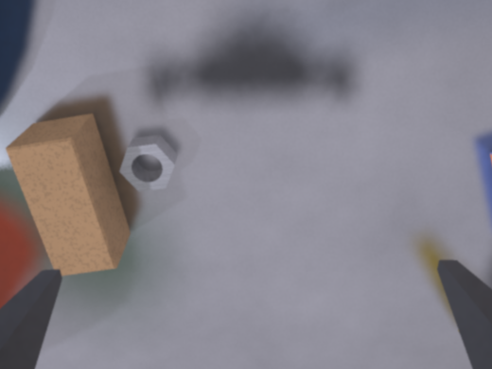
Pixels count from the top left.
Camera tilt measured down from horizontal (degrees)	63
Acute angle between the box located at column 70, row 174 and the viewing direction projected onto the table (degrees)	11
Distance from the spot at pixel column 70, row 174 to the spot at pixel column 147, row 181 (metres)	0.031
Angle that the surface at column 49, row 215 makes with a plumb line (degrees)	90
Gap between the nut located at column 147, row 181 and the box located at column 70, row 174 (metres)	0.007
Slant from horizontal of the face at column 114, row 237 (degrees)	90
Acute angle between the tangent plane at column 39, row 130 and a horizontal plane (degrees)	90
